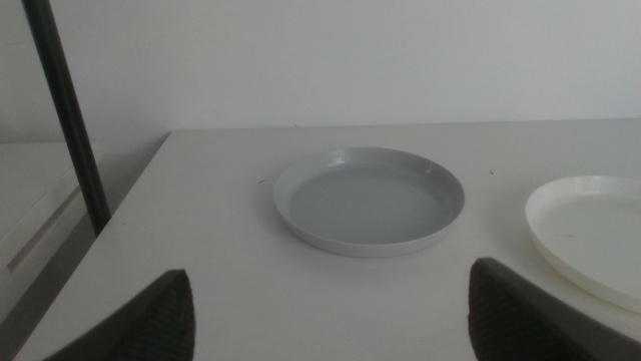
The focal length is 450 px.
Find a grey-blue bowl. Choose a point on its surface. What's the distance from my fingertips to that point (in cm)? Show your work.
Where the fingertips would meet: at (339, 291), depth ~ 11.9 cm
Grey-blue bowl: at (368, 201), depth ~ 47.2 cm
Forward = object depth - fingertip depth = 47.2 - 11.9 = 35.3 cm
Right of the fingertips ~ 4.1 cm
Down from the fingertips ~ -1.0 cm
Distance = sqrt(forward**2 + right**2 + down**2) = sqrt(35.3**2 + 4.1**2 + (-1.0)**2) = 35.6 cm
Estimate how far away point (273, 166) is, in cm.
54.5
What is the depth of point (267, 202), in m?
0.47
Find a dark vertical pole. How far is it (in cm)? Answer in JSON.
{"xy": [70, 115], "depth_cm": 40.1}
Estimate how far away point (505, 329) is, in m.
0.10
